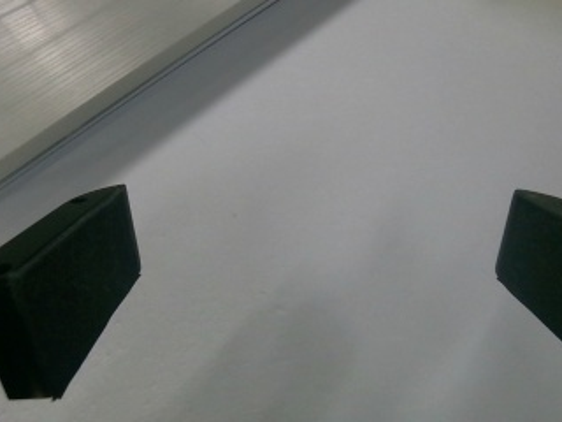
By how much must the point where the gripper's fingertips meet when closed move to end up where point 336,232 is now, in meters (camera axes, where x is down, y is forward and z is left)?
(0.007, 0.047, -0.010)

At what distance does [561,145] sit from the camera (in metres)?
0.171

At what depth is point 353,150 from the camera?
0.181m

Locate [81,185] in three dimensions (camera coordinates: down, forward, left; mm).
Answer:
(-12, 185, 96)

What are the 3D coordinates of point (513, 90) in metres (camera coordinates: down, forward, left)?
(-0.062, 0.191, -0.120)

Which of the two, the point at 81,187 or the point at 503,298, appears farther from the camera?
the point at 81,187

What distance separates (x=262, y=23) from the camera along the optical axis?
24.1 centimetres

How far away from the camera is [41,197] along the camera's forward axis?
184 millimetres

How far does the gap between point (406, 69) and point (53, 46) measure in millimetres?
203

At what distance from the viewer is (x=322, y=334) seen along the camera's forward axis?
0.137 metres

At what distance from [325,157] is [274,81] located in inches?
2.39

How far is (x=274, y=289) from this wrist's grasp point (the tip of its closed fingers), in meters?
0.049

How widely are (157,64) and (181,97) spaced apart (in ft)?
0.076

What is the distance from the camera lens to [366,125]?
188 millimetres

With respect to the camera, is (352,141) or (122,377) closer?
(122,377)

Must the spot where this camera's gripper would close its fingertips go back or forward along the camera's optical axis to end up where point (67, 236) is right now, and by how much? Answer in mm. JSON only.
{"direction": "back", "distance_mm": 39}

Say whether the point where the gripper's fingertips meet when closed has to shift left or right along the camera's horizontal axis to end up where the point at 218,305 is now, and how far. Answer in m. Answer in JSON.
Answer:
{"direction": "left", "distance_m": 0.037}

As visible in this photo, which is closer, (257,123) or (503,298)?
(503,298)

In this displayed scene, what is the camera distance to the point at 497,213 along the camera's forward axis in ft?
0.512

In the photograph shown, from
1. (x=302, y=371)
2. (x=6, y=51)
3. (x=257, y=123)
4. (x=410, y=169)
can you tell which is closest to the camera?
(x=302, y=371)

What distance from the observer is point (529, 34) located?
0.699 feet

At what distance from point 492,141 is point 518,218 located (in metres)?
0.108

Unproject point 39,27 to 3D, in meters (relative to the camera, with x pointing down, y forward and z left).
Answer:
(-0.113, 0.236, 0.148)

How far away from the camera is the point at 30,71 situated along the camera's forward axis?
0.700 feet

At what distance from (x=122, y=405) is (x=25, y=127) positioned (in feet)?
0.464

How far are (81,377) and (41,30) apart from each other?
8.22 inches

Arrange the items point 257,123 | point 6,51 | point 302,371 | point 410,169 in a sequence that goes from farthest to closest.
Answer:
point 6,51
point 257,123
point 410,169
point 302,371
